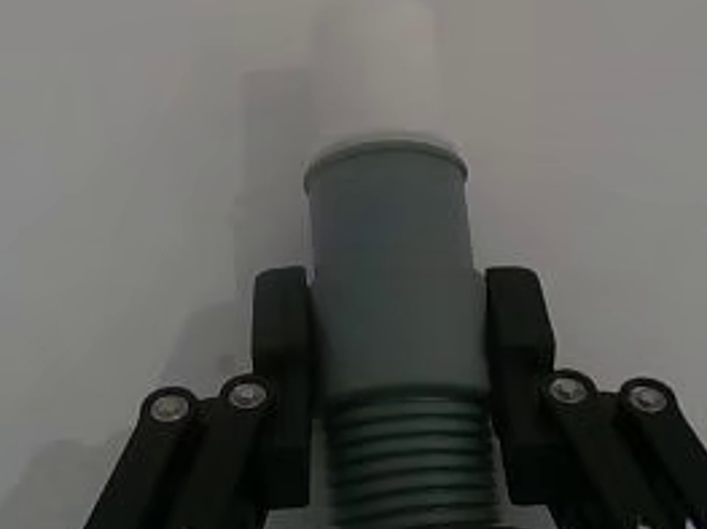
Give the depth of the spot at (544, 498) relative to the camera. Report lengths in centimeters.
It's roughly 14.2 centimeters from the lens.
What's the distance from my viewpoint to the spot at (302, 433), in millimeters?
Around 137 millimeters.
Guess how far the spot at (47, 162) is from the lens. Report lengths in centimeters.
It's 18.1 centimeters away.
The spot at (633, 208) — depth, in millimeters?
Roughly 178 millimeters.
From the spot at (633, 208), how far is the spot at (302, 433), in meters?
Estimated: 0.074 meters.
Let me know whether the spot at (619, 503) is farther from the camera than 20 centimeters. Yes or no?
no
